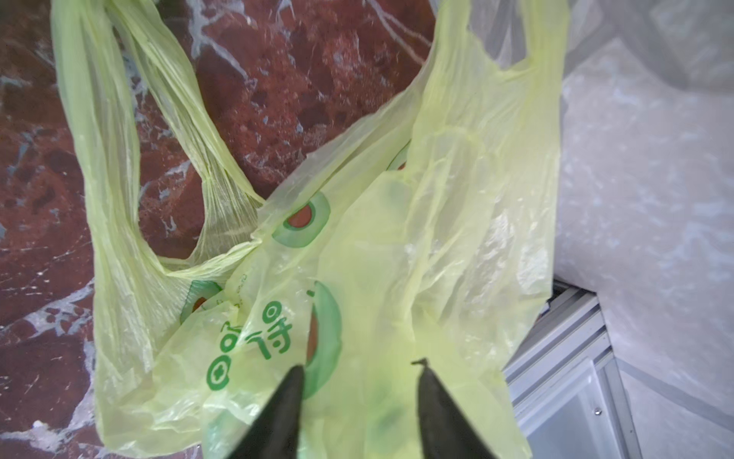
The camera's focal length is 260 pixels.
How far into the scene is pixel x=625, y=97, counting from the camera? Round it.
7 inches
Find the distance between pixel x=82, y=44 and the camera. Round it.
6 inches
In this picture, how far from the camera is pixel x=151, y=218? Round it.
7 inches
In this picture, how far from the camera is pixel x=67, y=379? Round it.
7 inches
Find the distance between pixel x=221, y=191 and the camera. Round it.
7 inches
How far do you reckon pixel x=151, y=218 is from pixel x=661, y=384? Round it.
20 inches
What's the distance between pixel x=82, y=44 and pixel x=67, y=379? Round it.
8 inches
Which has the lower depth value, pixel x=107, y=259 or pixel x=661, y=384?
pixel x=107, y=259
